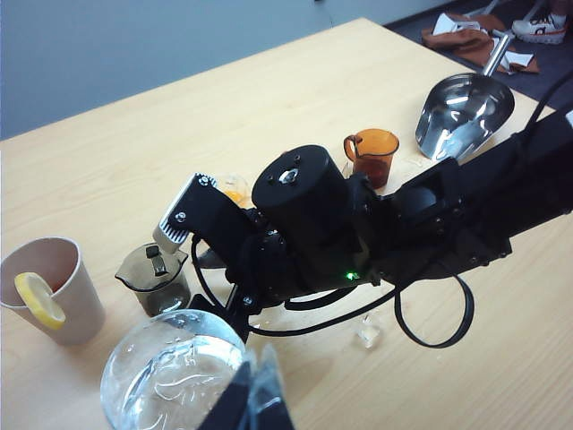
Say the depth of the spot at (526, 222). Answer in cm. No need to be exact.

24cm

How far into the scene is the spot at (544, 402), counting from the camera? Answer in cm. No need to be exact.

36cm

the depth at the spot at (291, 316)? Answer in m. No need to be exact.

0.43m

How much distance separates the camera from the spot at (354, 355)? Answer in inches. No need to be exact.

16in

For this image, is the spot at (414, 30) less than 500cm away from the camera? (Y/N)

Y

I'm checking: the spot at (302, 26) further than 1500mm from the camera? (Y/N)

Y

